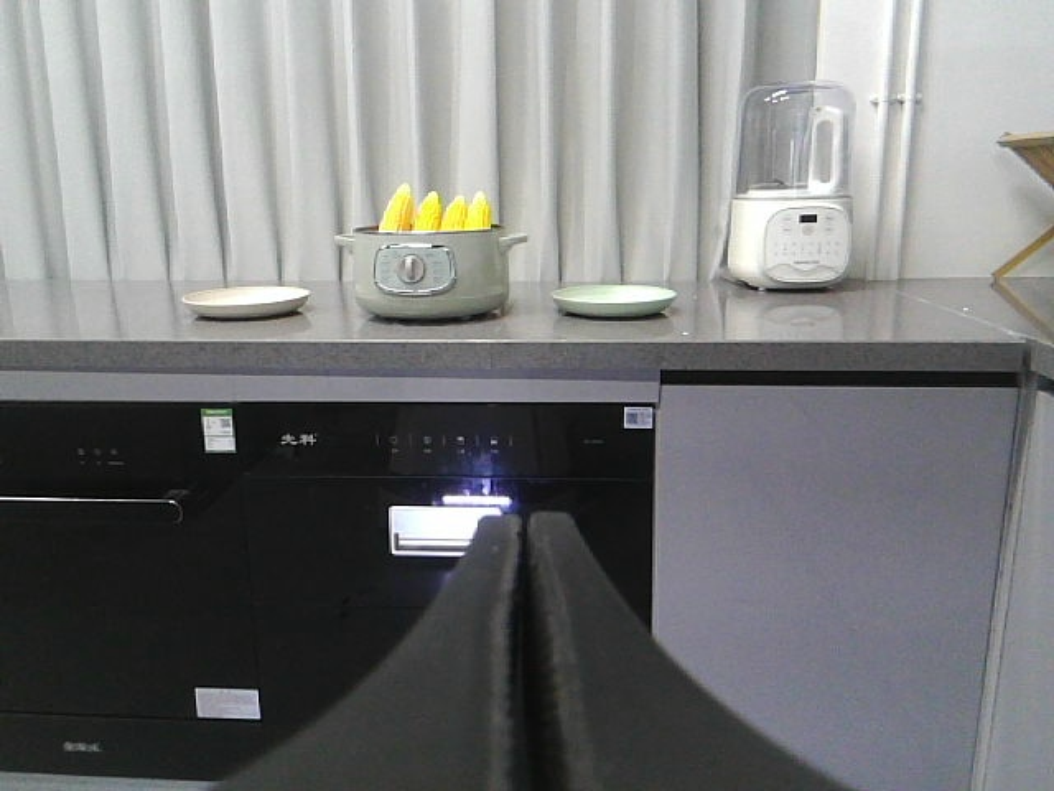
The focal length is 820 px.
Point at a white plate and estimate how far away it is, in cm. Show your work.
Position in the image: (616, 305)
Edge pixels: (555, 301), (672, 301)
Size in pixels = 672 - 555 = 117 px
Actual size ≈ 17.6 cm
Depth = focal length × actual size / size in pixels = 820 × 17.6 / 117 = 123.4 cm
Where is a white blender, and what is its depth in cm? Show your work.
Position in the image: (792, 205)
Edge pixels: (788, 288), (793, 84)
Size in pixels = √((793 - 788)² + (288 - 84)²) = 204 px
Actual size ≈ 35.6 cm
Depth = focal length × actual size / size in pixels = 820 × 35.6 / 204 = 143.1 cm
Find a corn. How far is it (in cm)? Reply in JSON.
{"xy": [455, 213], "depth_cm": 132.5}
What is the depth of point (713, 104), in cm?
160.1
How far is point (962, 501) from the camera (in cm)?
109.3
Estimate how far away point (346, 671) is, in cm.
122.3
